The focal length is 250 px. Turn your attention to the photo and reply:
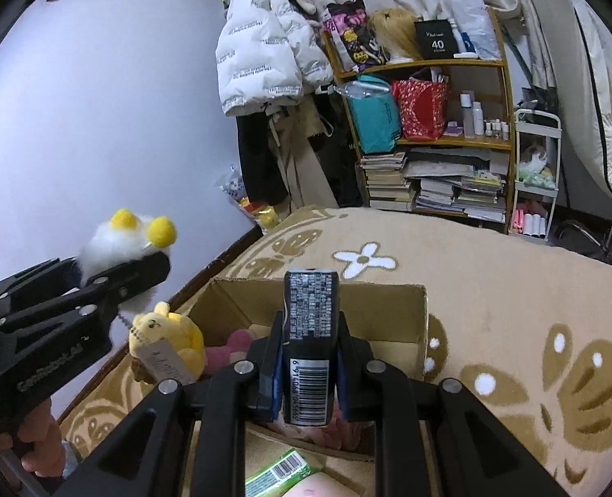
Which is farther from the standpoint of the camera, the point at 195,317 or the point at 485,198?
the point at 485,198

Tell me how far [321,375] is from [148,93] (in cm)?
129.3

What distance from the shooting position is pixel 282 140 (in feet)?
3.336

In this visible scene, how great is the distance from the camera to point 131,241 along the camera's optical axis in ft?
0.351

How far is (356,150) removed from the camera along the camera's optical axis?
3.422 ft

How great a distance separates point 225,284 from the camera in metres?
0.291

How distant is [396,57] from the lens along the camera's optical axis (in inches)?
28.97

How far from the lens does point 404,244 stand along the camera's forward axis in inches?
16.40

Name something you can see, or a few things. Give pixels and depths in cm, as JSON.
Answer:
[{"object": "cardboard box", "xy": [416, 311], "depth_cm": 21.3}, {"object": "beige patterned rug", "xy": [493, 278], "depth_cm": 29.3}, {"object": "carpet", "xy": [513, 294], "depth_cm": 25.7}, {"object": "crowded bookshelf", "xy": [452, 142], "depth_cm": 79.0}, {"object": "glossy printed dark carton", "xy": [310, 343], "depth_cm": 8.5}]

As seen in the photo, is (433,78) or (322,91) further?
(322,91)

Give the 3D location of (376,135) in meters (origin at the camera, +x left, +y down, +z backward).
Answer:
(-0.281, -0.456, -0.910)

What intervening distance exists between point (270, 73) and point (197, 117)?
547 millimetres

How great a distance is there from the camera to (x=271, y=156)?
104.9 centimetres

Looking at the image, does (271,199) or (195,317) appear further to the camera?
(271,199)

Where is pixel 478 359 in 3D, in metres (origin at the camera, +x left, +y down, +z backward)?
(-0.197, 0.125, -0.216)

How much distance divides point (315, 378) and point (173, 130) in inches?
49.03

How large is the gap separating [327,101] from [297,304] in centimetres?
122.3

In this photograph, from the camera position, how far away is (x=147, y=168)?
3.058ft
